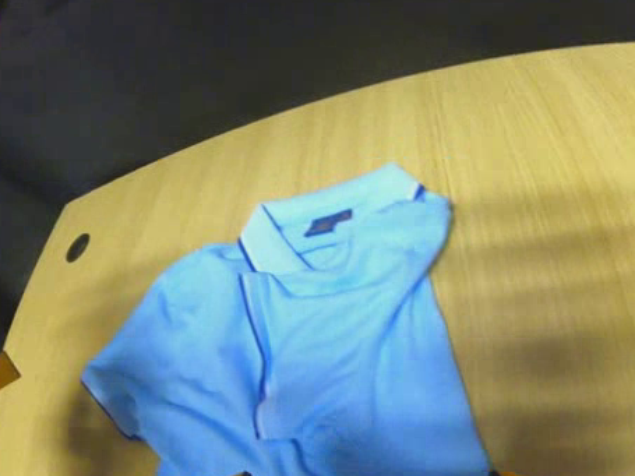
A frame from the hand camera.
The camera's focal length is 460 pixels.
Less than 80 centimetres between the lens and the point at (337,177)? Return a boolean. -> True
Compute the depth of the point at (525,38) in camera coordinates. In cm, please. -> Somewhere near 43 centimetres.
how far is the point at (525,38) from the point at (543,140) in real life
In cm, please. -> It comes to 19 centimetres.
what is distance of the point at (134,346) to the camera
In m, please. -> Roughly 0.40 metres from the viewpoint.
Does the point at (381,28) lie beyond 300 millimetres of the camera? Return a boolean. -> True
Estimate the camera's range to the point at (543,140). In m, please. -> About 0.35 metres from the camera.
